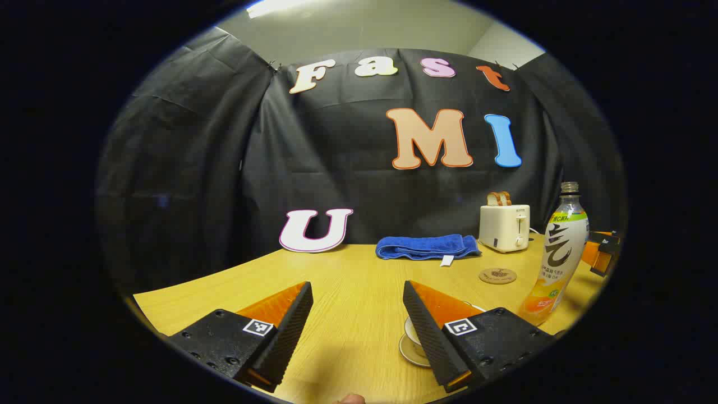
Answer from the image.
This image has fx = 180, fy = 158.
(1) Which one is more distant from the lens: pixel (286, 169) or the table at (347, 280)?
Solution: Looks like pixel (286, 169).
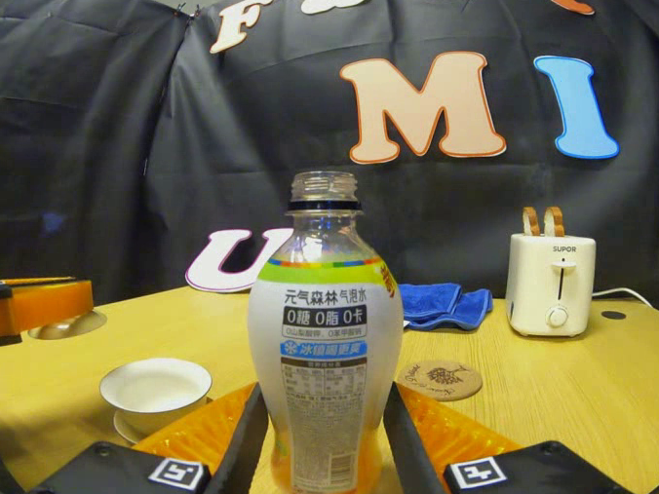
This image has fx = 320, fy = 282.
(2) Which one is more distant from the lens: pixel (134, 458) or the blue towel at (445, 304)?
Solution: Looks like the blue towel at (445, 304).
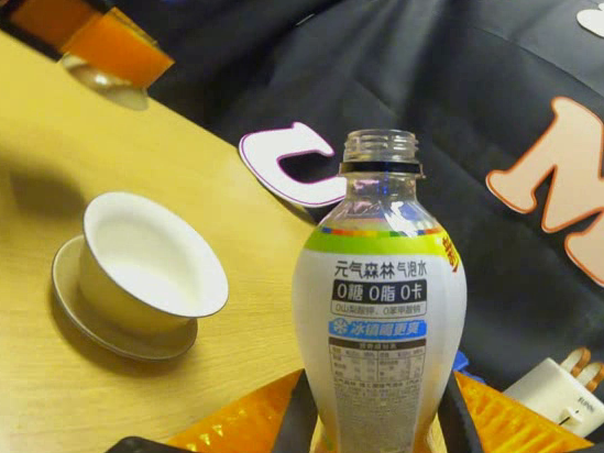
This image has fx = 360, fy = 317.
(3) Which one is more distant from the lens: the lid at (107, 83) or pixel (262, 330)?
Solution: Looks like pixel (262, 330).
